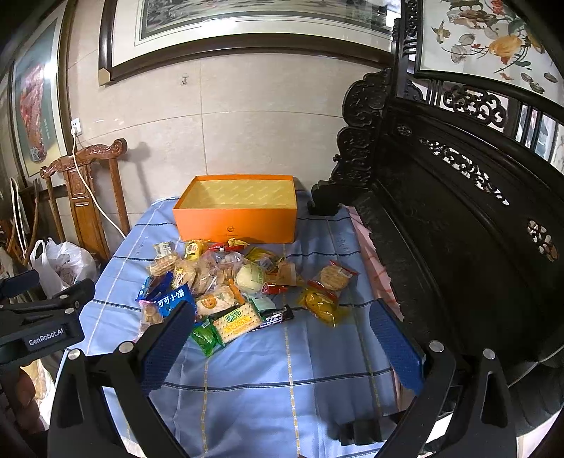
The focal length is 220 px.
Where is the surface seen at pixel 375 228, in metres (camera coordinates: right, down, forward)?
(0.259, -0.031, 0.574)

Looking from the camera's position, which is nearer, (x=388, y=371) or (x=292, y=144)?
(x=388, y=371)

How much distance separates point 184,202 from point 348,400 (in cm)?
64.8

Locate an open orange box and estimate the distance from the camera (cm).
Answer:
(236, 222), 56.4 cm

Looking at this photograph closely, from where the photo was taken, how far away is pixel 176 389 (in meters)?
0.29

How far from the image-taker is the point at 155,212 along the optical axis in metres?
0.72

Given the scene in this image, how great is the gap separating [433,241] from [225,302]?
43.8cm

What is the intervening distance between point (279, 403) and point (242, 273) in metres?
0.27

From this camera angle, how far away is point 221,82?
533mm

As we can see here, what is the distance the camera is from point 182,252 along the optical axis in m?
0.57

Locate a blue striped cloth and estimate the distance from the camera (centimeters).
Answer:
[282, 381], 33.1 centimeters

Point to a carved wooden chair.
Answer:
(88, 197)

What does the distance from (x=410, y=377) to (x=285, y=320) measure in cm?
38.7

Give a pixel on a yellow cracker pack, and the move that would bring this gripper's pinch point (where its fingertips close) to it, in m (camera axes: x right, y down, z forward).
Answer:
(236, 322), offset (-0.090, 0.122, 0.260)

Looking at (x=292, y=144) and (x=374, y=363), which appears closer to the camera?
(x=374, y=363)

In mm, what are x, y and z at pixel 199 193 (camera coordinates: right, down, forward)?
(-292, -162, 709)

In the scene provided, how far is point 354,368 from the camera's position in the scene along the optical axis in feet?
1.15

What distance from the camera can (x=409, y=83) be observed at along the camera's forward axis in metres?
0.42

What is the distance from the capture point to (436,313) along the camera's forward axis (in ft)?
1.05

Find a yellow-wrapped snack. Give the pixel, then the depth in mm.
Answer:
(321, 305), 427 mm

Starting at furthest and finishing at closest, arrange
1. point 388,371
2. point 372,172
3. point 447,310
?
point 372,172, point 388,371, point 447,310

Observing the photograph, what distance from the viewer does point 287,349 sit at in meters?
0.38
